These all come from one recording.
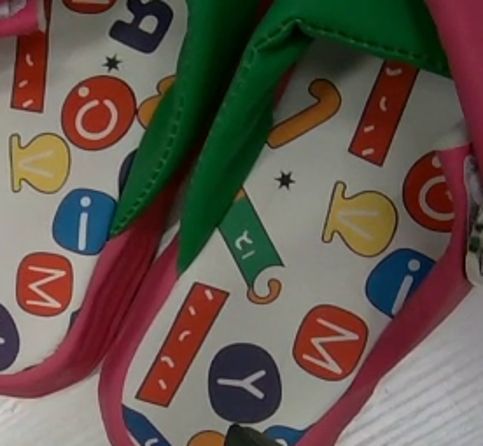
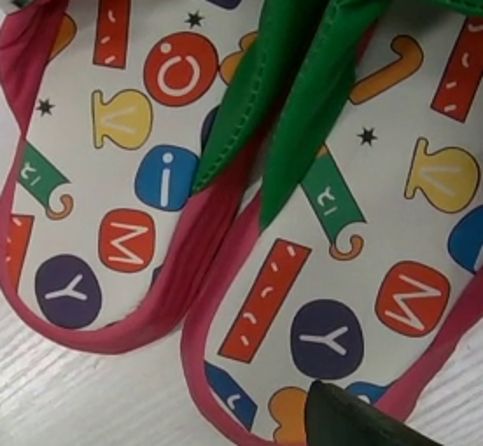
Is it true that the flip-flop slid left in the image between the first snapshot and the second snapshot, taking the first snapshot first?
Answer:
No.
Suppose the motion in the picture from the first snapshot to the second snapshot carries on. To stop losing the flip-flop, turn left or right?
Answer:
Right.
